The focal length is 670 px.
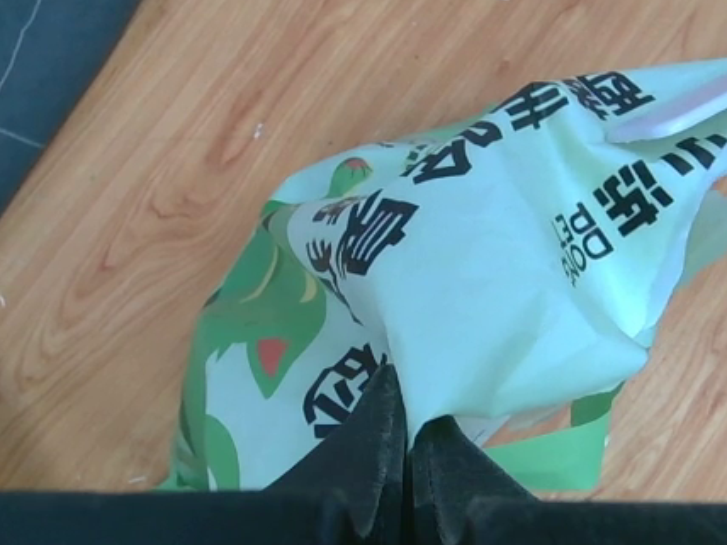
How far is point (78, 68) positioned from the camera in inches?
14.69

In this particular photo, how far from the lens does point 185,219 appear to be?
1.217 ft

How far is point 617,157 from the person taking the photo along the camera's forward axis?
0.466ft

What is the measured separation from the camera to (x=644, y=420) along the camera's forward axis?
342mm

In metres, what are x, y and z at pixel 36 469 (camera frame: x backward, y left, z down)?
(-0.352, 0.170, 0.103)

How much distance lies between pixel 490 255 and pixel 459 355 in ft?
0.070

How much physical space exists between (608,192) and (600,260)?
16 mm

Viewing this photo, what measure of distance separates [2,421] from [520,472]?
30.1 centimetres

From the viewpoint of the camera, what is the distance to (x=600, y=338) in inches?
4.78

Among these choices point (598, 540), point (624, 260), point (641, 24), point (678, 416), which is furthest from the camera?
point (641, 24)

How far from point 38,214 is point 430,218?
309mm

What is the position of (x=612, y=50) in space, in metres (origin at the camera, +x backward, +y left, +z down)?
(-0.378, -0.144, -0.128)

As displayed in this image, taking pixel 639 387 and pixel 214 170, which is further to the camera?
pixel 214 170

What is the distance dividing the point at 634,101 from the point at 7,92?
32.9 cm

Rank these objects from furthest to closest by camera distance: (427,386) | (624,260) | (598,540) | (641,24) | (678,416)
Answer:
(641,24), (678,416), (624,260), (427,386), (598,540)

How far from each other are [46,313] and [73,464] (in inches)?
3.21

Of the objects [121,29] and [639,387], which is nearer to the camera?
[639,387]

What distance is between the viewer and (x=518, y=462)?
162 mm

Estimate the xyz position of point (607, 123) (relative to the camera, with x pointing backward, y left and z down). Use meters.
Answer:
(-0.150, -0.056, -0.034)

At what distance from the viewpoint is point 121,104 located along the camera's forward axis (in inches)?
15.10

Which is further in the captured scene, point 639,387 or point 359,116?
point 359,116

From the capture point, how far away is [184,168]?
0.376 meters

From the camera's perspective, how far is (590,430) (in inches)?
6.59
